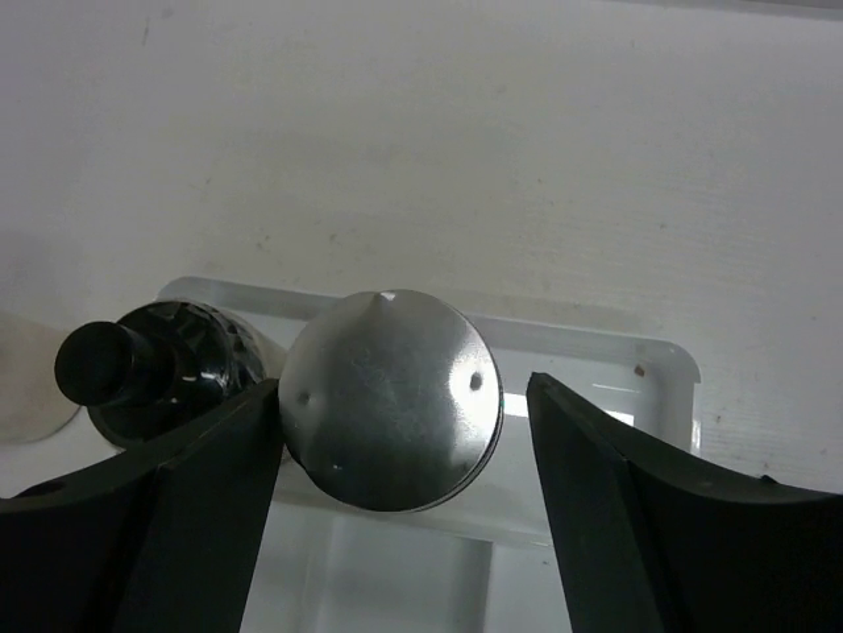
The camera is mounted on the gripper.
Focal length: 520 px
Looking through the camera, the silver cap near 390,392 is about 0.130 m away.
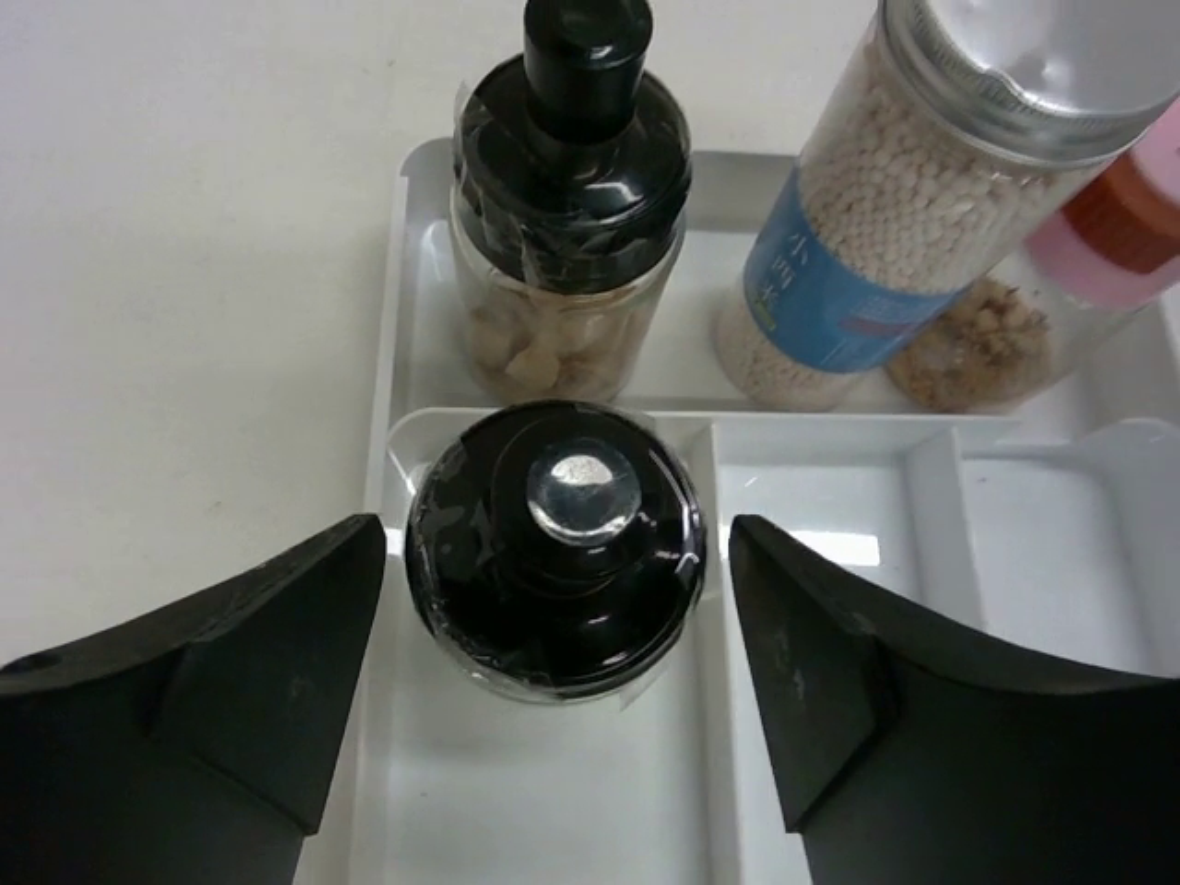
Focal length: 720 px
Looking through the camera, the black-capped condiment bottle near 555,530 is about 0.099 m away.
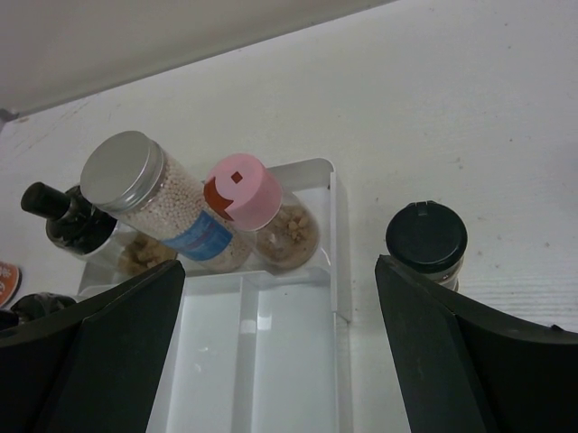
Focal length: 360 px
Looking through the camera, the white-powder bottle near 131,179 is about 0.220 m away.
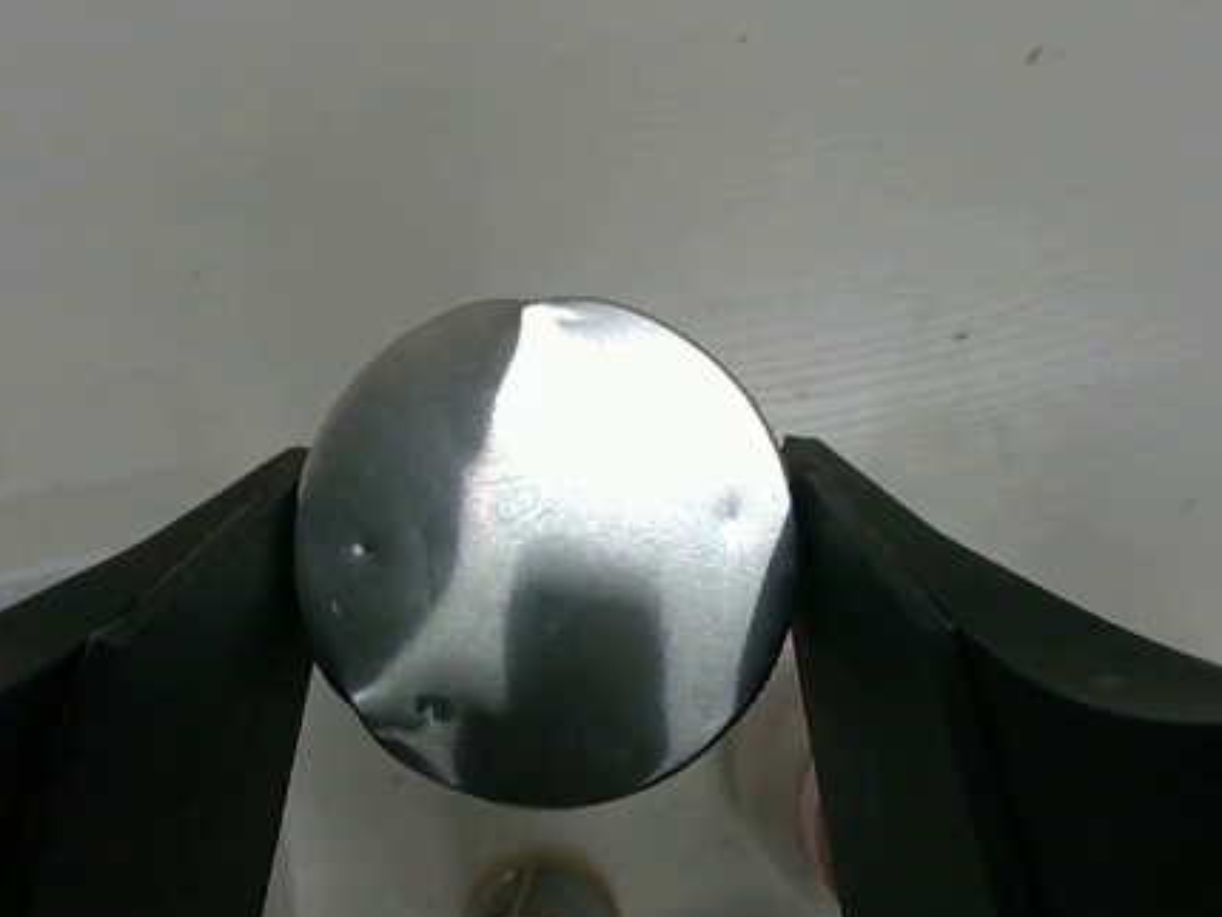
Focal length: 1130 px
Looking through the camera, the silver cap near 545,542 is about 0.126 m away.
